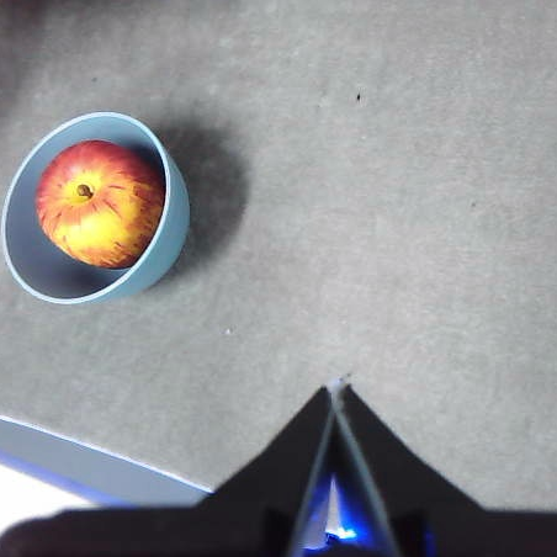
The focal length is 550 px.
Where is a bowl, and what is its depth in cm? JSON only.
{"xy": [47, 272], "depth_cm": 34.7}
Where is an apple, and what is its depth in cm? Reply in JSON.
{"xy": [99, 199], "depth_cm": 32.0}
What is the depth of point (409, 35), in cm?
35.2
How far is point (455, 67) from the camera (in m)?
0.338
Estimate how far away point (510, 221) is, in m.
0.309
